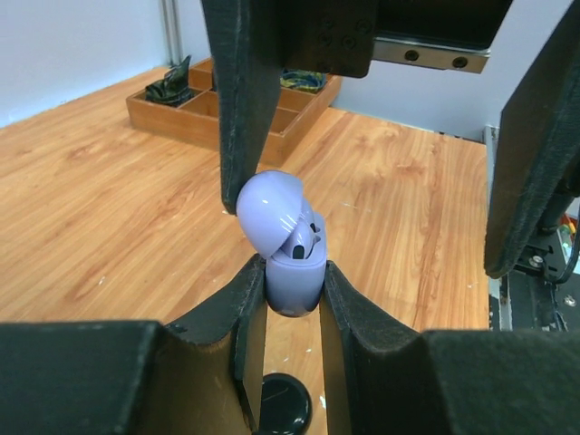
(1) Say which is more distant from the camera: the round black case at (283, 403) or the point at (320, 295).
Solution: The round black case at (283, 403)
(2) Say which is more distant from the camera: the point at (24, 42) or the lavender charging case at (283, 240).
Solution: The point at (24, 42)
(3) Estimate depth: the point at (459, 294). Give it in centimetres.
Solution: 35.8 cm
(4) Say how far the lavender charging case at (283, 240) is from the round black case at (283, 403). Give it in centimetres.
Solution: 17.7 cm
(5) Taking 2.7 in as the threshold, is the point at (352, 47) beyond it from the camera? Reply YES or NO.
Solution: YES
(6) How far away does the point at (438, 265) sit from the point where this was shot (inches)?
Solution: 15.2 in
